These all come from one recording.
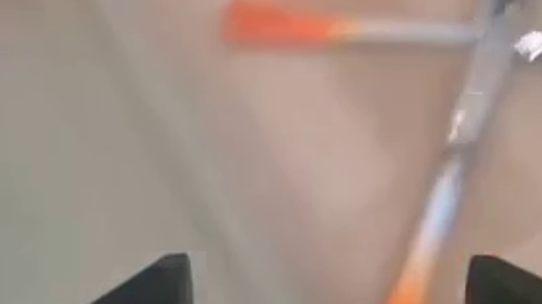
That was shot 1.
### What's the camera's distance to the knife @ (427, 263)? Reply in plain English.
The knife @ (427, 263) sits about 259 mm away.

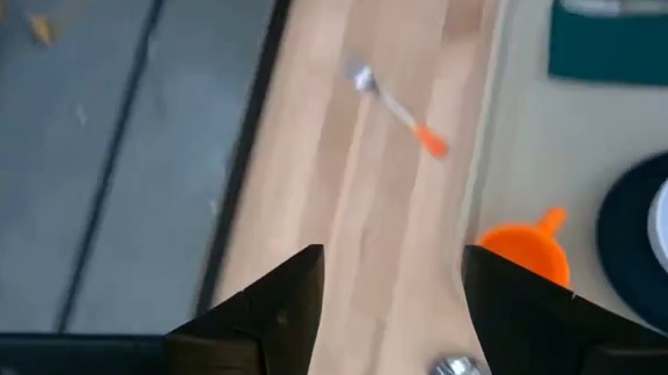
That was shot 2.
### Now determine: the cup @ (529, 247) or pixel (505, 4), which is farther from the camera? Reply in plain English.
It would be pixel (505, 4).

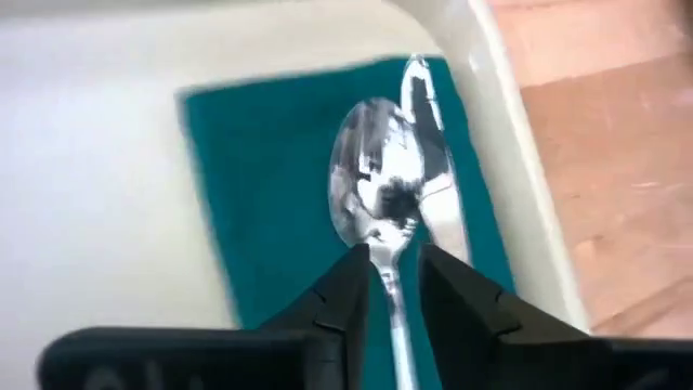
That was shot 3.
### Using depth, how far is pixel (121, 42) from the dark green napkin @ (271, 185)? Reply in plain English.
~82 mm

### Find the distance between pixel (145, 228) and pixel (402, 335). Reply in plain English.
About 114 mm.

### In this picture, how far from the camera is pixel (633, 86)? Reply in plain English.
Roughly 229 mm from the viewpoint.

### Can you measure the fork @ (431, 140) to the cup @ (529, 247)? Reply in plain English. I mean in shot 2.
190 mm or so.

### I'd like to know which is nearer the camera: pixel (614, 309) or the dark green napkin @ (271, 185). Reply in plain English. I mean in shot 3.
The dark green napkin @ (271, 185) is the nearer one.

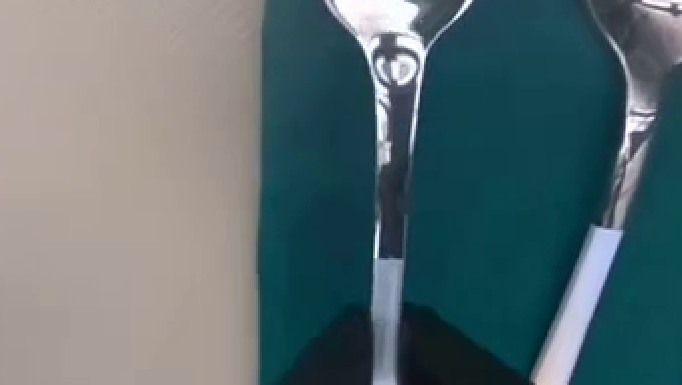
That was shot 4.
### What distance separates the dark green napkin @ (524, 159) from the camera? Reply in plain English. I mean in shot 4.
Depth: 117 mm.

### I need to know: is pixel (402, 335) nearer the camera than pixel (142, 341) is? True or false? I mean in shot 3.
False

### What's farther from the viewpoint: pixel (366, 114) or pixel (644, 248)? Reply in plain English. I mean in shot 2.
Pixel (366, 114) is more distant.

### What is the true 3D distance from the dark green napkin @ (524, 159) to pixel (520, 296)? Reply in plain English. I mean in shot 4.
About 27 mm apart.

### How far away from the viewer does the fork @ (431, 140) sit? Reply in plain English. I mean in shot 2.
I'd say 488 mm.

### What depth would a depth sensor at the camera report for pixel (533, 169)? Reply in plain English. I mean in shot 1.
Its depth is about 270 mm.

